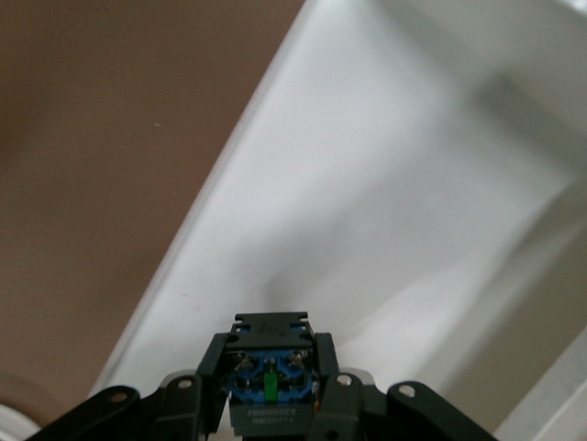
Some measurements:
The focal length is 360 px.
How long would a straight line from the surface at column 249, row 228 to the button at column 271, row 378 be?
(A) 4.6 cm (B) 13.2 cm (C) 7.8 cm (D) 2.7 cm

C

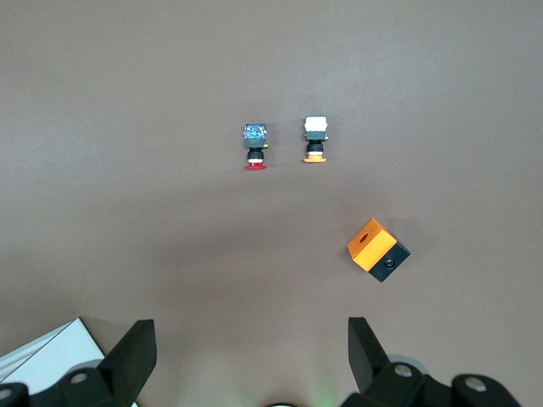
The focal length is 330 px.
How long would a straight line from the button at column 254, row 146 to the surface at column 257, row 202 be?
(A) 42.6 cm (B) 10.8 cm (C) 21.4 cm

B

